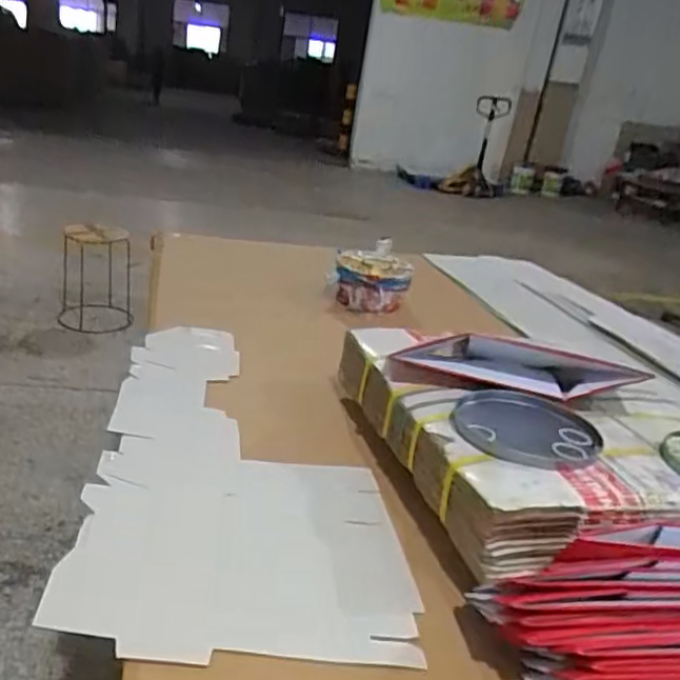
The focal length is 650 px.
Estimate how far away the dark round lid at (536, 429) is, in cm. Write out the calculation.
Endpoints: (451, 411), (602, 449)
Real span: about 19.1 cm
Apparent span = sqrt((602 - 451)^2 + (449 - 411)^2) = 156 px
Distance from the camera = focal length * real span / apparent span = 650 * 19.1 / 156 = 79.6 cm
